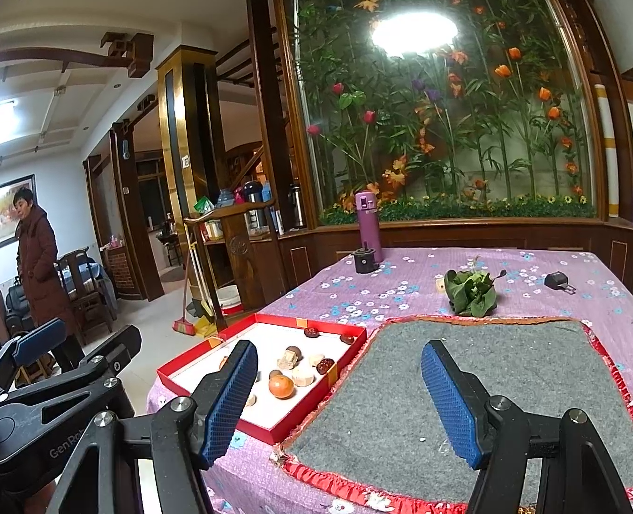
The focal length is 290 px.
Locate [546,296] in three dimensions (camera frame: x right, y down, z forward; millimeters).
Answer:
(491, 78, 469)

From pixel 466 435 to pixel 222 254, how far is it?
255.2 centimetres

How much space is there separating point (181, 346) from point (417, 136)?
7.585 feet

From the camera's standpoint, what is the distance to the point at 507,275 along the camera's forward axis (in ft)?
2.018

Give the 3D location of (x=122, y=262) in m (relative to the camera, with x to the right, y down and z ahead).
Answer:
(-2.903, 0.044, 3.601)

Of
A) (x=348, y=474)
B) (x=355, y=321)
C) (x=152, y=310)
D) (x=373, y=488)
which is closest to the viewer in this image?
(x=373, y=488)

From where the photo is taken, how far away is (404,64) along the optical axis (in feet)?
4.506

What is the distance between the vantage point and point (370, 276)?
79.9 cm

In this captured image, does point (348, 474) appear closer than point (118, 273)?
Yes

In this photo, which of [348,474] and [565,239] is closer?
[348,474]

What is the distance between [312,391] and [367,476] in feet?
0.443

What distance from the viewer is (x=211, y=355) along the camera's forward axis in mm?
493

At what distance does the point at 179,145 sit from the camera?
2.176 metres

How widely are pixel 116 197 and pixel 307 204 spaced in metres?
3.106

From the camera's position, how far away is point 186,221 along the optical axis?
1.291 metres

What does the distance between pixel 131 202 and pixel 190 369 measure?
3.796 m

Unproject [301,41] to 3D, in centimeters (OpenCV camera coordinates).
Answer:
(-12.8, -148.7, 158.1)

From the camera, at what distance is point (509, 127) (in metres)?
1.217

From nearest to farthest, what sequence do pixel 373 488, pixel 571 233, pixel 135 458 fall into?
pixel 135 458
pixel 373 488
pixel 571 233

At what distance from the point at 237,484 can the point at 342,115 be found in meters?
1.811

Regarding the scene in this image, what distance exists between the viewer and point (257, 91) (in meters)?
1.765

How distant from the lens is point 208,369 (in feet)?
1.454

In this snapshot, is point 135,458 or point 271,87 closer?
point 135,458
